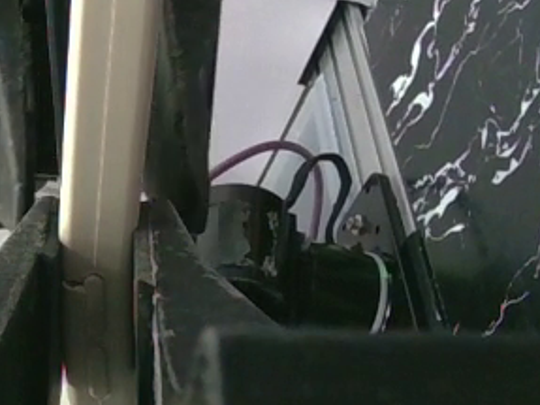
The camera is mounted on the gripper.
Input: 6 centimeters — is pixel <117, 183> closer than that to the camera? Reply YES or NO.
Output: NO.
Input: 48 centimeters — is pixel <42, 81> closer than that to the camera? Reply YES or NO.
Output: YES.
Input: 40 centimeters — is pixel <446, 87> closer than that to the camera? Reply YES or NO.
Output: NO.
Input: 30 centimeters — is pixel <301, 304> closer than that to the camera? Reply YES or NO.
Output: NO.
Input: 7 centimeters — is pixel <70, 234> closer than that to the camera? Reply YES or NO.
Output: NO.
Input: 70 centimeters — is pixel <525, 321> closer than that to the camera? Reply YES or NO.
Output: YES.
